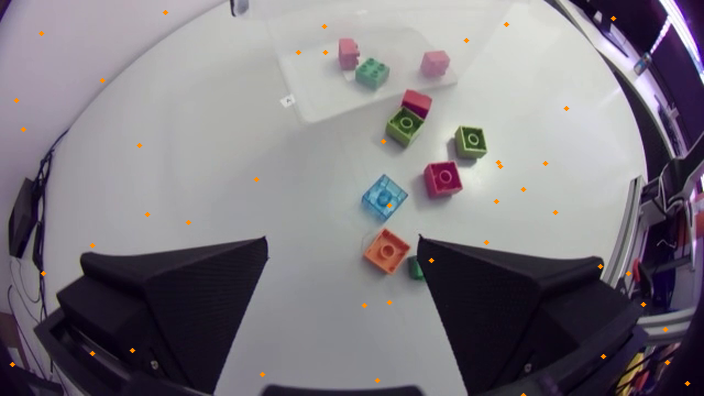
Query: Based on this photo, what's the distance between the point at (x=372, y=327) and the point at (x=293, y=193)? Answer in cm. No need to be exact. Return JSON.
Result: {"answer_cm": 16}
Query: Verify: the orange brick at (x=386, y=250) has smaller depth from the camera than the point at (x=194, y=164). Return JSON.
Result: {"answer": true}
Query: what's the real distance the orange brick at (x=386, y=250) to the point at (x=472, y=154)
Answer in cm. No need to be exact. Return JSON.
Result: {"answer_cm": 15}
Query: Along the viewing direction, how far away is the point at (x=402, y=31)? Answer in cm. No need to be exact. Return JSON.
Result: {"answer_cm": 18}
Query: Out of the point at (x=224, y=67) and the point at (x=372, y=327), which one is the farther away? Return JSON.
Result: {"answer": "point at (x=224, y=67)"}
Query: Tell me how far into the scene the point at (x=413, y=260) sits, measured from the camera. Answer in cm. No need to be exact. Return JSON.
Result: {"answer_cm": 22}
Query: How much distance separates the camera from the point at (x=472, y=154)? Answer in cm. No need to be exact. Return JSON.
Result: {"answer_cm": 26}
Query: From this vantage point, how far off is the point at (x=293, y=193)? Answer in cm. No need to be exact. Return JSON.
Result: {"answer_cm": 25}
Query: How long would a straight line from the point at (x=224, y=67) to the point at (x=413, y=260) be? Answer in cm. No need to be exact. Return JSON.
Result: {"answer_cm": 37}
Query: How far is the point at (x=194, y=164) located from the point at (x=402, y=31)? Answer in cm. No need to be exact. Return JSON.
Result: {"answer_cm": 27}
